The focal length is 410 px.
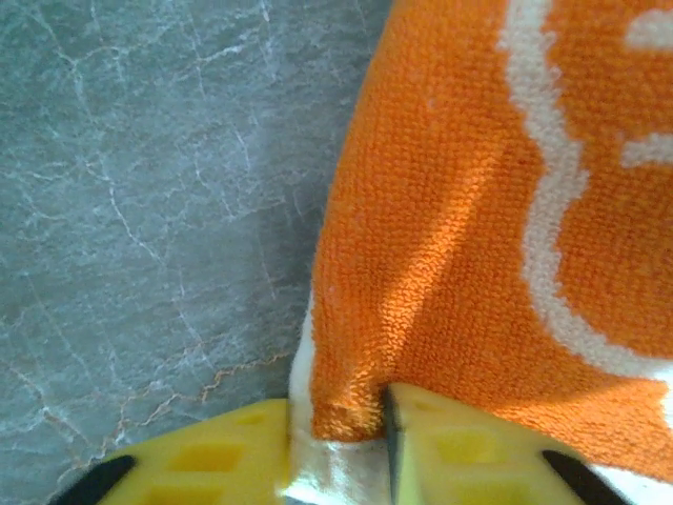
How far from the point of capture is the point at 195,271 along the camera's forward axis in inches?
3.63

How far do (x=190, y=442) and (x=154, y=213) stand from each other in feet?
0.162

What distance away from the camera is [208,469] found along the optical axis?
6.5cm

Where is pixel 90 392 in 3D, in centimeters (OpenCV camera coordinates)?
(-5.5, 3.2, 9.4)

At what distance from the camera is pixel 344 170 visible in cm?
8.2

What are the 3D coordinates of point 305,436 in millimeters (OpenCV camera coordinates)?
(-5, 38, 85)

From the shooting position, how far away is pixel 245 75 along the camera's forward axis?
8.9cm

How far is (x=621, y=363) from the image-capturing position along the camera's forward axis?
86 millimetres

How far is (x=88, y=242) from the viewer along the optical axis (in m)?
0.091

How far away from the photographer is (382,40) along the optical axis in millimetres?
85

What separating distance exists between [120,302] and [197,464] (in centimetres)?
4.4

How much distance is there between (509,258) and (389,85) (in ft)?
0.138

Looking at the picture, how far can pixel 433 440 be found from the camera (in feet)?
0.212

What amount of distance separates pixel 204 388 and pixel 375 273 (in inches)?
1.89

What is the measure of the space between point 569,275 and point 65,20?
11.9cm

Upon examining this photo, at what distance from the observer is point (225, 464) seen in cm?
6.6

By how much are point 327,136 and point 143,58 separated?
43 millimetres

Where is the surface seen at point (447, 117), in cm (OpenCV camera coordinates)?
(2.2, -2.6, 7.8)
